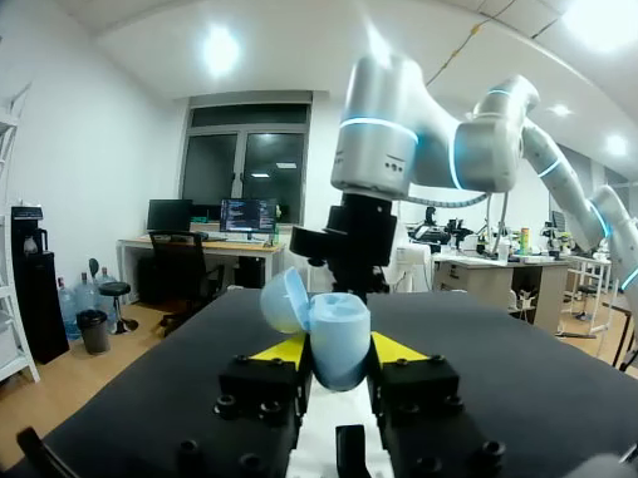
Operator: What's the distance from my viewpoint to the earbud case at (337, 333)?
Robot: 11 cm.
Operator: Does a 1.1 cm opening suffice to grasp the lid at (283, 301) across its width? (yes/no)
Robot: No.
